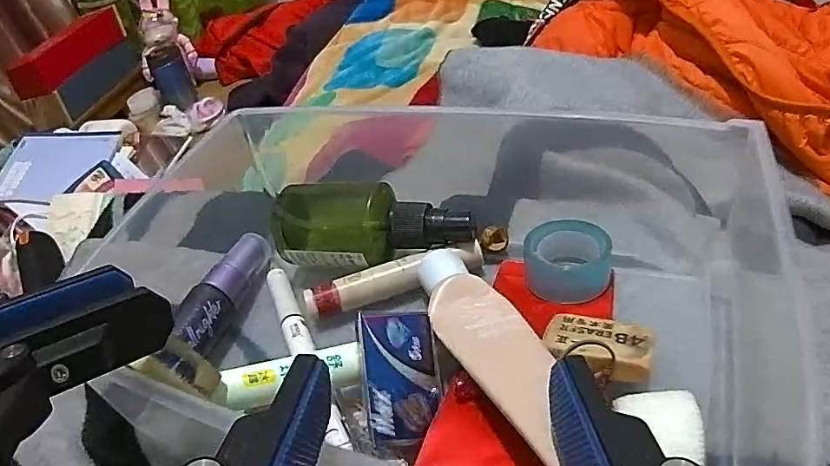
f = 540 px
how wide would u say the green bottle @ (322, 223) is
Close to 3.7 cm.
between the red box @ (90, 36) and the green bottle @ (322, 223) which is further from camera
The red box sits farther back.
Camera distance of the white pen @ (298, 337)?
About 22.3 cm.
